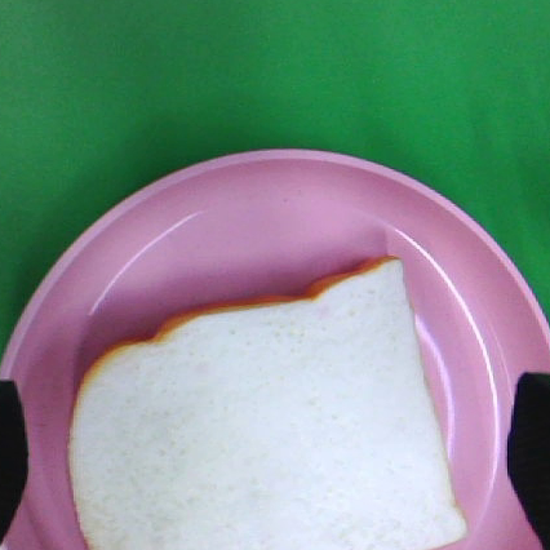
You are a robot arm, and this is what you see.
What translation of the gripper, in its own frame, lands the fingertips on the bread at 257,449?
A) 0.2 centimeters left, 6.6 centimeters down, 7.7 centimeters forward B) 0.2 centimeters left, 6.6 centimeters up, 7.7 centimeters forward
A) 0.2 centimeters left, 6.6 centimeters down, 7.7 centimeters forward

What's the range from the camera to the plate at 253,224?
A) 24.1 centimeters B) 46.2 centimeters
A) 24.1 centimeters

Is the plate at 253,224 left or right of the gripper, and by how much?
0.3 centimeters left

